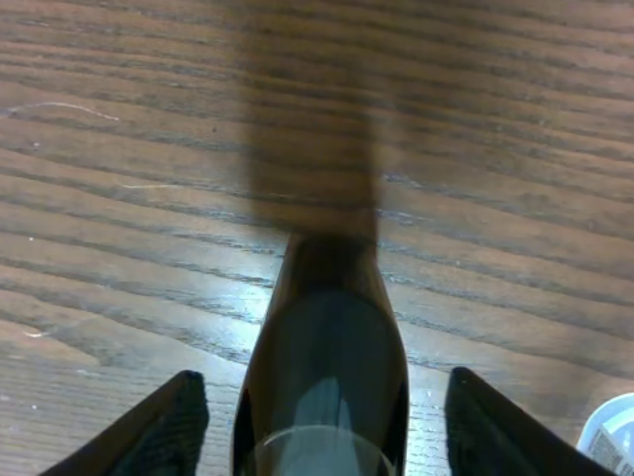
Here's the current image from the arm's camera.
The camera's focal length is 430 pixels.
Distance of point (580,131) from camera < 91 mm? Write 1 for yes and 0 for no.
0

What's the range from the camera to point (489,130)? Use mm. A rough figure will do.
131 mm

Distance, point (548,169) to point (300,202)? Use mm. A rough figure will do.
79 mm

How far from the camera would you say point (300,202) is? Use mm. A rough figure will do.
139 mm

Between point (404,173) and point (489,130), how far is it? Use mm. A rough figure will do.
28 mm

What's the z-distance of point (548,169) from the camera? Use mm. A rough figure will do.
134 mm

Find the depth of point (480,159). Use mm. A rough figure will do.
134 mm

